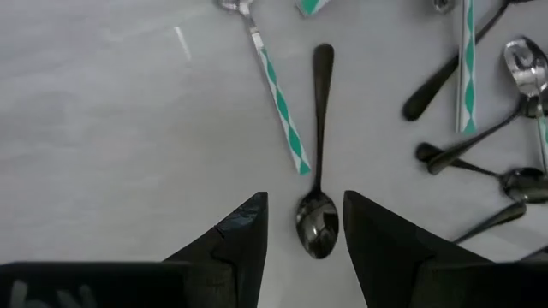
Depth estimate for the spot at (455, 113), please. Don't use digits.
Two hundred fifty-five millimetres.
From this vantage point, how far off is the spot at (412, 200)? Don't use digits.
Two hundred sixty-nine millimetres.
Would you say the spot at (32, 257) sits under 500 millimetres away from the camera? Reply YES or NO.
YES.
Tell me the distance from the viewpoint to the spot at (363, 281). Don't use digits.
Eighty-four millimetres.
